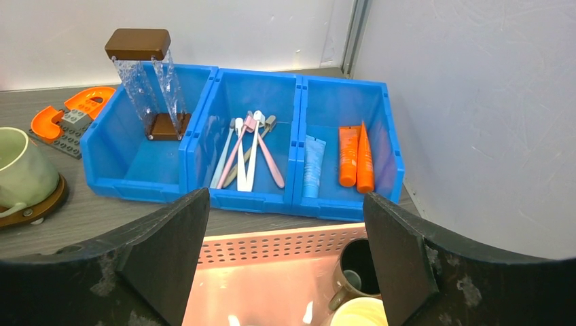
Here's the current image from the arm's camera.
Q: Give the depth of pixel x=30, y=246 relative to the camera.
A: 0.421 metres
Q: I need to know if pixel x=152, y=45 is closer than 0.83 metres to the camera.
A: yep
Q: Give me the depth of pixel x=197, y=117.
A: 0.446 metres
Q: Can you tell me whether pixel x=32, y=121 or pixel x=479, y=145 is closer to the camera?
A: pixel x=479, y=145
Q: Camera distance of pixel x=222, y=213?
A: 0.471 metres
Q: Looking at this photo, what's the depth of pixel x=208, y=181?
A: 0.476 metres
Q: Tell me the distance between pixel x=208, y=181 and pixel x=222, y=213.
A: 0.057 metres
